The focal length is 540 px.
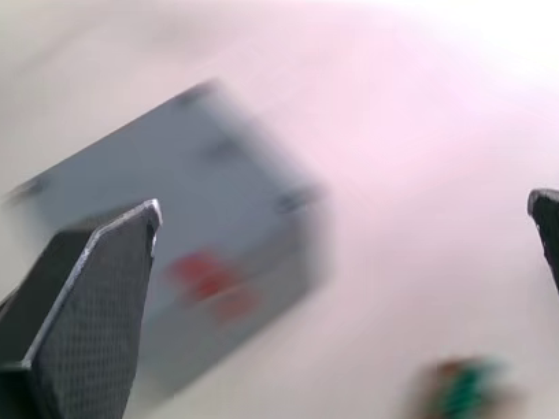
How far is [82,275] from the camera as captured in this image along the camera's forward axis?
2.80 inches

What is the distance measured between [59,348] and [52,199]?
113mm

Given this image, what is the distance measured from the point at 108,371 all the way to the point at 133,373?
1.2 cm

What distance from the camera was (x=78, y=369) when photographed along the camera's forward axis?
69 mm

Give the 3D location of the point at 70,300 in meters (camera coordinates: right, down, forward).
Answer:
(-0.026, 0.011, 0.068)

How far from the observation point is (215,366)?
0.201 metres

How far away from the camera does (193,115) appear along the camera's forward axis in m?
0.180

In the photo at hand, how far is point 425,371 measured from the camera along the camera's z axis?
0.590 ft

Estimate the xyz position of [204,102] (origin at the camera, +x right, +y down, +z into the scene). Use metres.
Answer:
(-0.025, -0.037, 0.183)

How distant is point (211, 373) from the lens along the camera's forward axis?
0.200m

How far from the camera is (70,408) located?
0.066m

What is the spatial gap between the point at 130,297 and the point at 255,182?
78mm

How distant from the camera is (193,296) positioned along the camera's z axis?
154 millimetres

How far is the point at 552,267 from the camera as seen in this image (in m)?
0.095

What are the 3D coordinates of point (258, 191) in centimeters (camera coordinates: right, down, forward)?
(-0.6, -0.6, 16.1)
